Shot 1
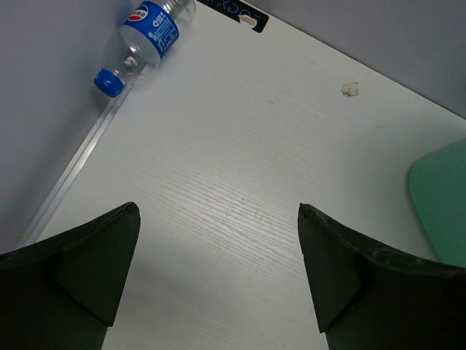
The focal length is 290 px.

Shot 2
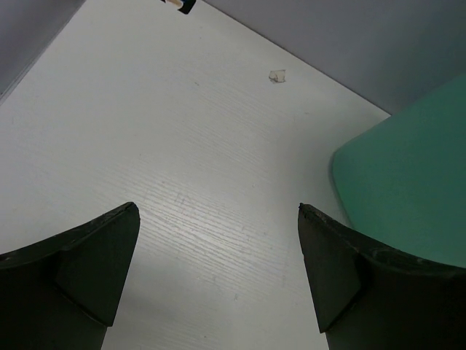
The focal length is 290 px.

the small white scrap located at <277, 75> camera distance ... 41.5 cm
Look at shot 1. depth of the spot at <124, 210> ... 12.9 cm
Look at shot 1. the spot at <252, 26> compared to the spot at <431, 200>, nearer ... The spot at <431, 200>
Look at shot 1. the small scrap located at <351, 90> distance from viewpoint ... 41.1 cm
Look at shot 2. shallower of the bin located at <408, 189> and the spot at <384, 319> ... The spot at <384, 319>
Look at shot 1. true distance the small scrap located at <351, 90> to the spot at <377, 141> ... 8.2 cm
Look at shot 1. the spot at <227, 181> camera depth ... 35.9 cm
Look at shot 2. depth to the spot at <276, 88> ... 40.9 cm
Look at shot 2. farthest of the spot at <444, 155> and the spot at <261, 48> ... The spot at <261, 48>
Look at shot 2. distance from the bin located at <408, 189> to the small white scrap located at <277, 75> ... 23.4 cm
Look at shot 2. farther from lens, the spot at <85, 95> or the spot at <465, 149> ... The spot at <85, 95>
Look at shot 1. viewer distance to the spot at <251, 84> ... 39.0 cm
